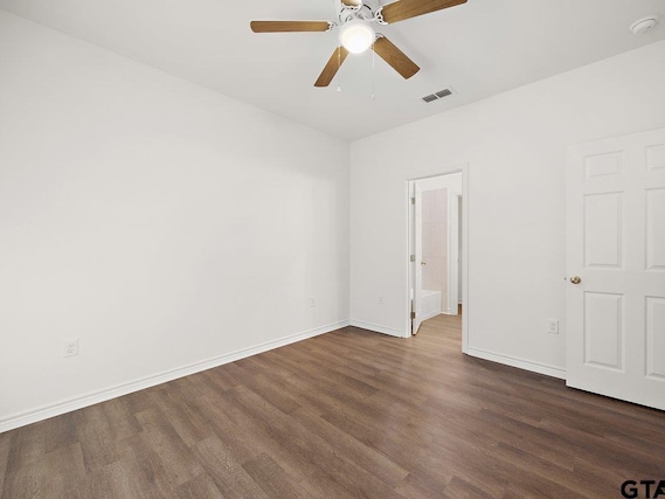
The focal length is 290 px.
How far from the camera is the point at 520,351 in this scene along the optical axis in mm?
2836

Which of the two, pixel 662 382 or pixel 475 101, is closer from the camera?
pixel 662 382

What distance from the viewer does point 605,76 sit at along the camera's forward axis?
92.8 inches

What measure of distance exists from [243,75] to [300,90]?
56 cm

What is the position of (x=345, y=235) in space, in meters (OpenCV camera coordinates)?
(0.21, -0.22, 4.46)

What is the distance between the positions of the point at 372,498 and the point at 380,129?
3880 mm

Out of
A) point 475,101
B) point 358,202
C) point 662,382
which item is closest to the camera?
point 662,382

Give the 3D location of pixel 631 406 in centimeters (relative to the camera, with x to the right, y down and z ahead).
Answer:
(232, 121, 213)

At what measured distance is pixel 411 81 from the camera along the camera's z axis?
2.78 m

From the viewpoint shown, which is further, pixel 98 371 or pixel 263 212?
pixel 263 212

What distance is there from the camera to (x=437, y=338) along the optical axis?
12.5 feet

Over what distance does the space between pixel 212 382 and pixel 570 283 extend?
3351 mm

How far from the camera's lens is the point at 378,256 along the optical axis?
4.16 m

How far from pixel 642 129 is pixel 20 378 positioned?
5.03 metres

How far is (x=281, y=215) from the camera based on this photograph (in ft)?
12.0

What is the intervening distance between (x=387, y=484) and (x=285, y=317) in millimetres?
2388

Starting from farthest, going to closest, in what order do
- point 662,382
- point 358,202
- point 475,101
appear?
point 358,202 > point 475,101 > point 662,382

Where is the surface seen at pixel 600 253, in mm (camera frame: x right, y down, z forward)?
(2265, 29, 2342)

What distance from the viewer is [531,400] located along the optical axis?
2247 mm

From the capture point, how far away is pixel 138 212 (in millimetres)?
2613

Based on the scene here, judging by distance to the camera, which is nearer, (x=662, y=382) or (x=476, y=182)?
(x=662, y=382)

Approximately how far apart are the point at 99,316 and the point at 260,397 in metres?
1.45

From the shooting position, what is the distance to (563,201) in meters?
2.57
